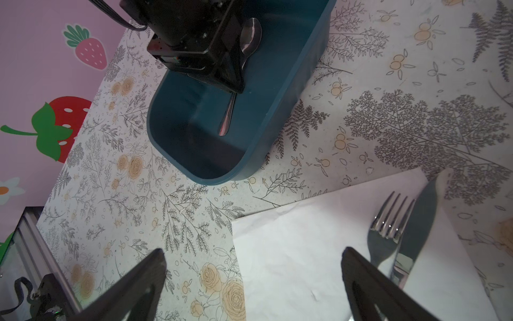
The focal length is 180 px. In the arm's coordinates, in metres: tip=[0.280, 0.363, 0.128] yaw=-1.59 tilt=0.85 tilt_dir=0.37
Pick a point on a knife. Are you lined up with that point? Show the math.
Knife: at (421, 219)
Where the gripper would land if it went straight down: (293, 236)
Error right in the picture ≈ 0.112 m
Error up in the picture ≈ 0.015 m
Picture right, in the arm's axes = (cos(yaw), sin(yaw)) = (cos(-1.59), sin(-1.59)) = (-0.019, -1.000)
Picture up, in the arm's axes = (-sin(yaw), cos(yaw)) = (1.000, -0.019)
Move = error right * picture right + error up * picture up = 0.112 * (-0.019, -1.000) + 0.015 * (1.000, -0.019) = (0.013, -0.112) m
Target = tip + move = (0.280, 0.363) + (0.013, -0.112) = (0.293, 0.251) m
Length of the move = sqrt(0.013^2 + (-0.112)^2) = 0.113 m
Lined up (within 0.02 m)? 0.113 >= 0.02, so no
